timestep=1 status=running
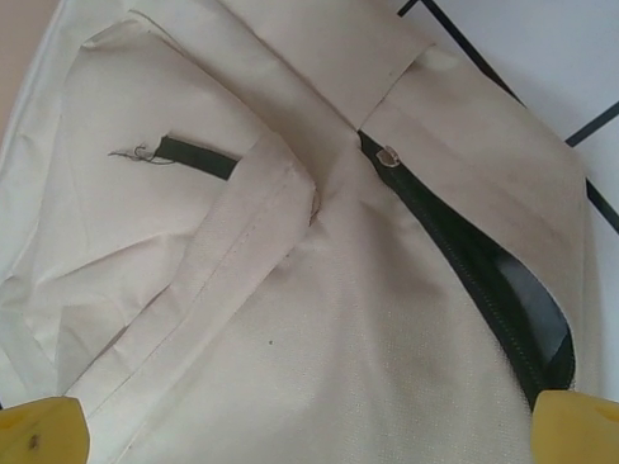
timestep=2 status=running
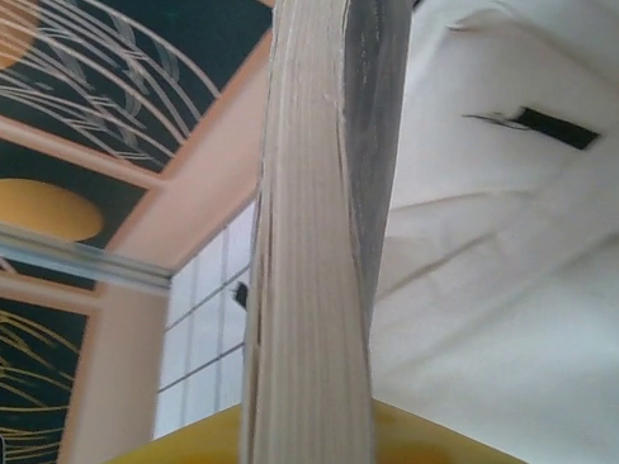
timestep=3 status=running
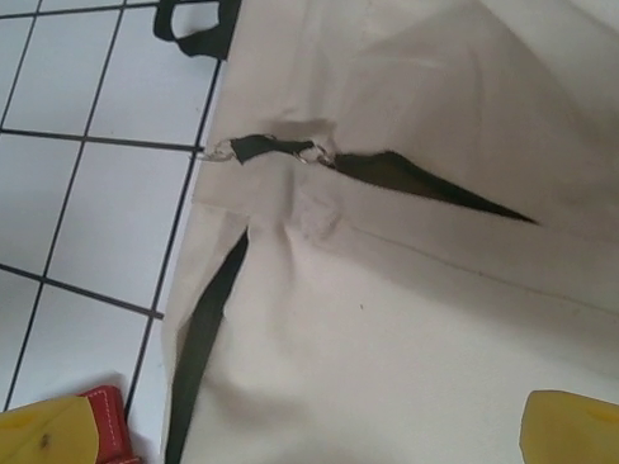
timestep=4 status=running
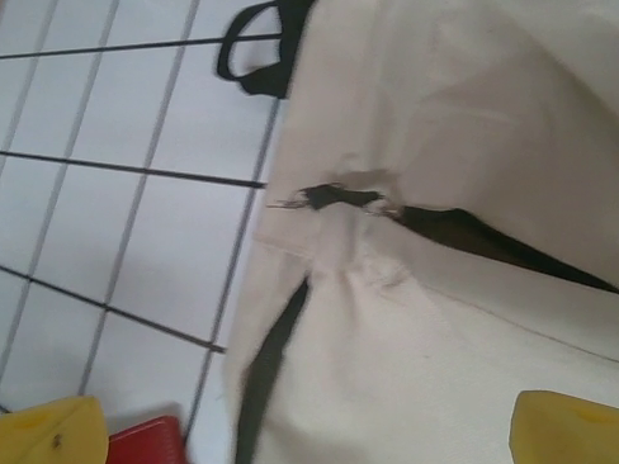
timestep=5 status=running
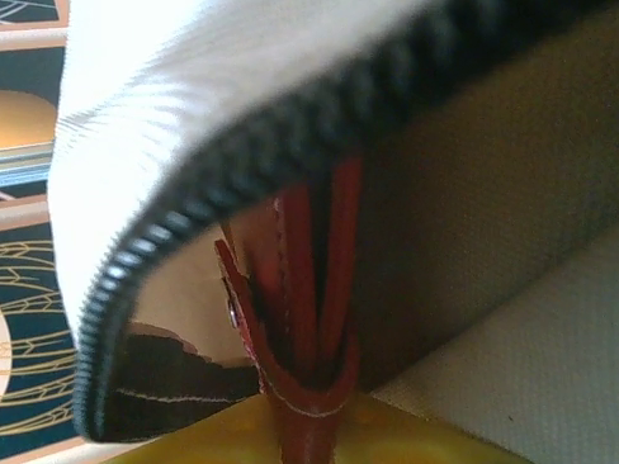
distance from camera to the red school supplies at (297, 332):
7.8 cm.
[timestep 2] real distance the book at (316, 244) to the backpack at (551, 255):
24.0 cm.
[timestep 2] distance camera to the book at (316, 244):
6.2 cm.
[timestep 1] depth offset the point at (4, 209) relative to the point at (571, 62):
16.2 cm.
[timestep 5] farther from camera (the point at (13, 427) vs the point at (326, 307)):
The point at (13, 427).
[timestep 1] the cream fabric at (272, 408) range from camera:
20.9 cm.
